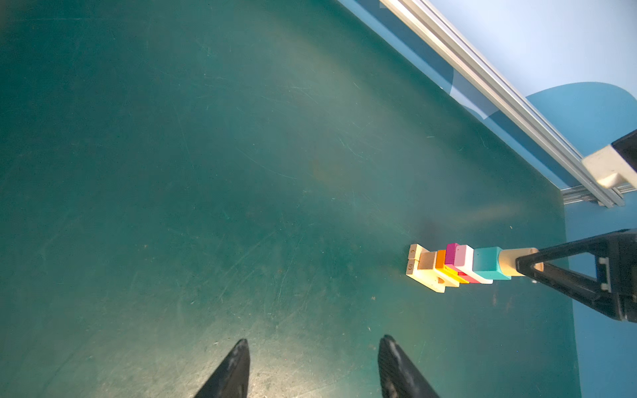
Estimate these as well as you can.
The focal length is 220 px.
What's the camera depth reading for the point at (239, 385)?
7.6 centimetres.
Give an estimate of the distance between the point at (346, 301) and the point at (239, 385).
24.4 centimetres.
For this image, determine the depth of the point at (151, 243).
22.5 centimetres.
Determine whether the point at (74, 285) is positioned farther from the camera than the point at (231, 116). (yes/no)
No.
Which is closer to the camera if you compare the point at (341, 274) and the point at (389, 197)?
The point at (341, 274).
